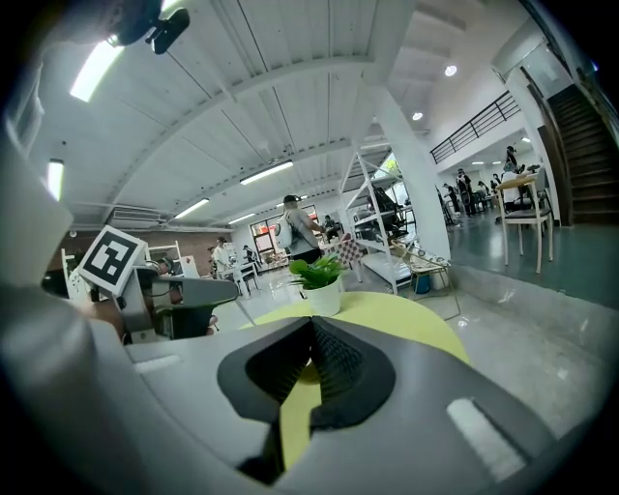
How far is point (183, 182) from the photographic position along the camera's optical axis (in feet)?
7.628

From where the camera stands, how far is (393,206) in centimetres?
145.9

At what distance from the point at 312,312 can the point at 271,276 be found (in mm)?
4093

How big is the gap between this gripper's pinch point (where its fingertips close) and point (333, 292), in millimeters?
299

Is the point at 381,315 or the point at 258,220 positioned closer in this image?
the point at 381,315

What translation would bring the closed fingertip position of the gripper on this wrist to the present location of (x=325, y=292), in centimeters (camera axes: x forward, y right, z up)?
(27.3, 4.4, -7.4)

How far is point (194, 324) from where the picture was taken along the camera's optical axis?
0.437ft

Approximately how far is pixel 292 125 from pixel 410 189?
203.3 centimetres

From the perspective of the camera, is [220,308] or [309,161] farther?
[309,161]

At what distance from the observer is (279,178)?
3.732 meters

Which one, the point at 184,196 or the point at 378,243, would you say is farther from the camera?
the point at 184,196

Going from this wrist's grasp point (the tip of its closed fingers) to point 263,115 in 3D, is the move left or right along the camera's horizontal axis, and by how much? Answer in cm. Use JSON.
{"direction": "left", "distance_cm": 67.7}

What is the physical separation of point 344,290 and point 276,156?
9.545 ft

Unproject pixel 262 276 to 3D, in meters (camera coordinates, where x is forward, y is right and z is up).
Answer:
(4.252, -1.491, -0.963)

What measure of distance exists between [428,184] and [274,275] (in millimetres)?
4193

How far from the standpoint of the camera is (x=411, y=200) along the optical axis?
143.6 cm

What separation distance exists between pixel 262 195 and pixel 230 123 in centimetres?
272.5

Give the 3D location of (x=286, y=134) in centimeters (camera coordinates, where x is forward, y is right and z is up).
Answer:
(217.6, -43.5, 193.6)

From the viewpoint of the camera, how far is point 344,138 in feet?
8.701

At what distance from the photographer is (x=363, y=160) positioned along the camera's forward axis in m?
1.514

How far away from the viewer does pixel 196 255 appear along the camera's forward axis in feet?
12.869

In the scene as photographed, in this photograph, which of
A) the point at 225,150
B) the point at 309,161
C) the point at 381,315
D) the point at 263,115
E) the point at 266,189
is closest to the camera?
the point at 381,315

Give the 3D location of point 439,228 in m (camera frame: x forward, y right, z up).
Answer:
(1.257, 1.364, 0.179)

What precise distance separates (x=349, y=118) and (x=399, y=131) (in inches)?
51.03

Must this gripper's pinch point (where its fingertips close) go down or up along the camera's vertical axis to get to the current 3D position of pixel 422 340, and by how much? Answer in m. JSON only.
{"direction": "down", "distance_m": 0.121}

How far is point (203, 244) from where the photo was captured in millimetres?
4159

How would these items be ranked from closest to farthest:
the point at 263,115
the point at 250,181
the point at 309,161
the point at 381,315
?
1. the point at 381,315
2. the point at 263,115
3. the point at 250,181
4. the point at 309,161
